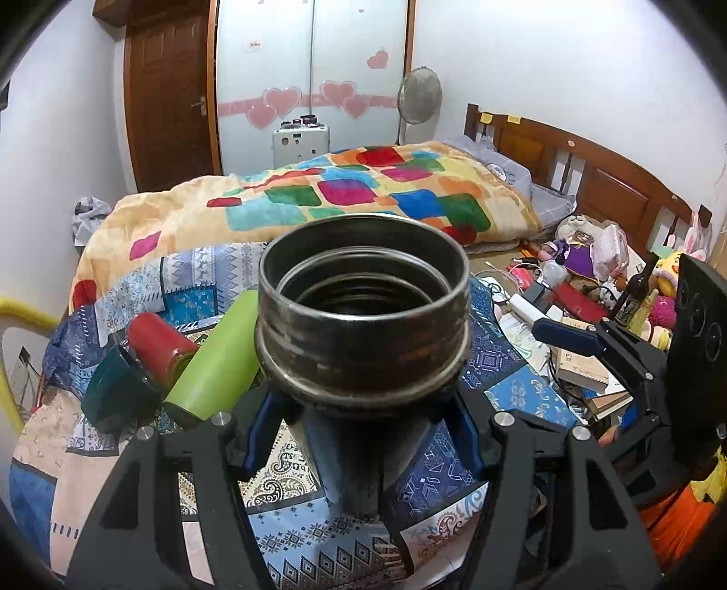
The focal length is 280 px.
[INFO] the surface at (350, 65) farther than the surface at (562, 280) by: 991 millimetres
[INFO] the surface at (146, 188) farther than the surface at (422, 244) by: 1832 millimetres
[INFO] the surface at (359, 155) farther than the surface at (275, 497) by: 875 millimetres
